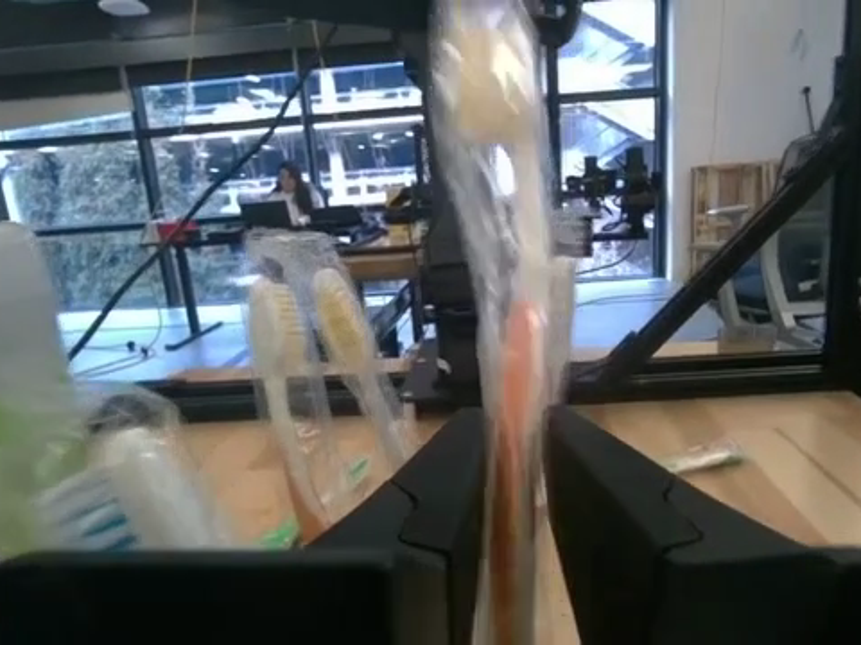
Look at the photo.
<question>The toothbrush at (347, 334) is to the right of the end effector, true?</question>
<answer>no</answer>
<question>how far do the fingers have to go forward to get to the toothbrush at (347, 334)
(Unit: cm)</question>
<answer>6.2 cm</answer>
